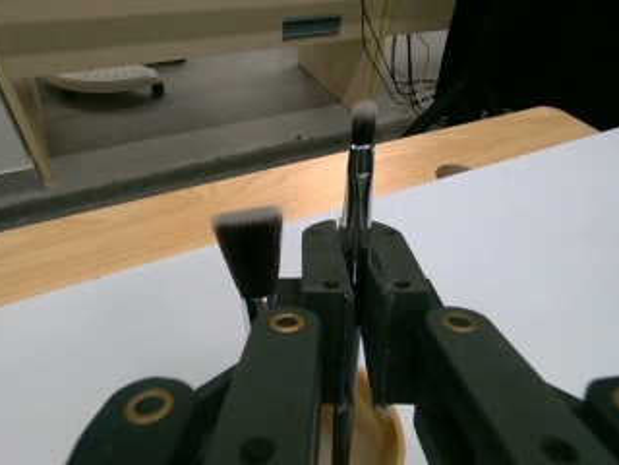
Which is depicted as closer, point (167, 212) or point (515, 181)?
point (167, 212)

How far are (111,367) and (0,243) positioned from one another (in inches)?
6.51

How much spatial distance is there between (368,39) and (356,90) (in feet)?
0.73

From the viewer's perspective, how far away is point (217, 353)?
249 millimetres

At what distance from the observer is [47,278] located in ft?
0.99

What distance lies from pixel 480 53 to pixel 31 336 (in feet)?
4.68

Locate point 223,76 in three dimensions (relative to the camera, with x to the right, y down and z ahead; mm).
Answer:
(-389, -704, 1890)

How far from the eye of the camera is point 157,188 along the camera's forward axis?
1.30 metres

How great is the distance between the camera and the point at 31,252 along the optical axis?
0.32 meters

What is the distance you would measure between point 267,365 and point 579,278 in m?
0.33

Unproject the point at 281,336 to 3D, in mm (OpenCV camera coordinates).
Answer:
(-4, 16, 66)

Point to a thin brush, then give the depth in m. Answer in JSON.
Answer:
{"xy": [360, 157], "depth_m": 0.091}

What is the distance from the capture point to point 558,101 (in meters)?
1.26

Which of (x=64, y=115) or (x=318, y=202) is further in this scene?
(x=64, y=115)

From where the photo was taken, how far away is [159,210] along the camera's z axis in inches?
14.30

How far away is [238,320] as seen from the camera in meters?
0.27

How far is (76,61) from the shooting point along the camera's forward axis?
1125mm

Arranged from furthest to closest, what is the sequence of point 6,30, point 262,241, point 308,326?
point 6,30
point 262,241
point 308,326
